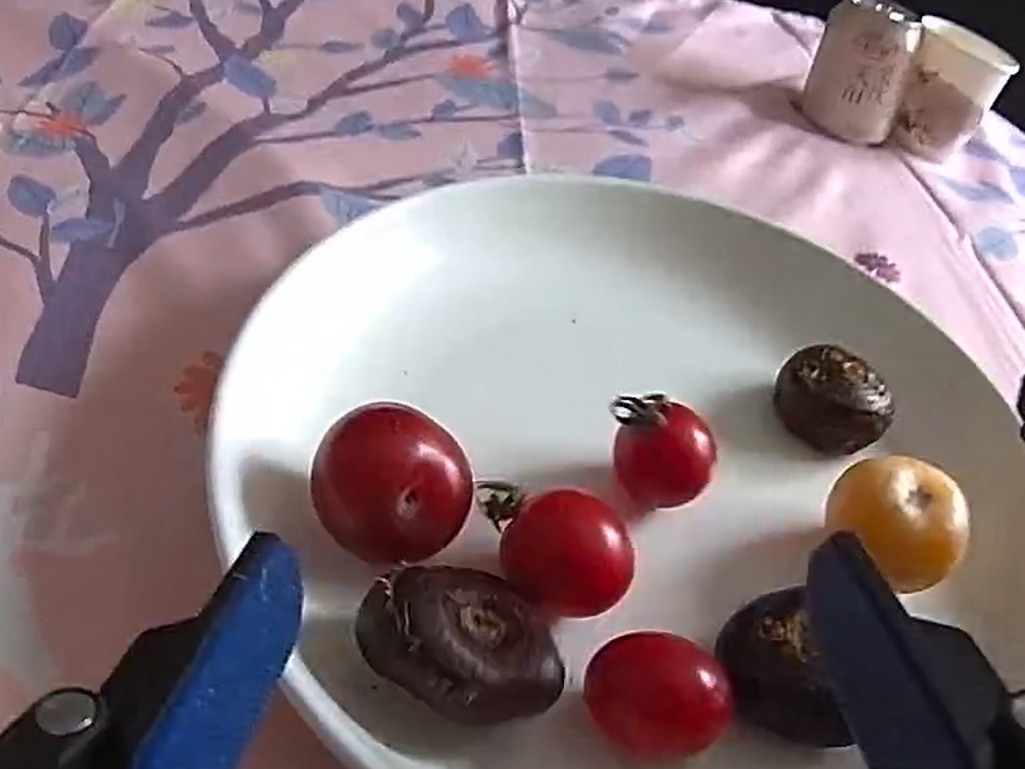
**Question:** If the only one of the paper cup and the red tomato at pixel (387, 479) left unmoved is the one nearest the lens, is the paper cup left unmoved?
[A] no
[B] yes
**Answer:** [A]

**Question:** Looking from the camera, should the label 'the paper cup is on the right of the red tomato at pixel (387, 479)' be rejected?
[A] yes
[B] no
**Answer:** [B]

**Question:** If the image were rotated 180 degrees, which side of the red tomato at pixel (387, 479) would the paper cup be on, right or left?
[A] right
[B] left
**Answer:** [B]

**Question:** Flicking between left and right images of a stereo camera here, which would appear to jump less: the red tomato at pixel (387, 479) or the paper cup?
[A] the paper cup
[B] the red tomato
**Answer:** [A]

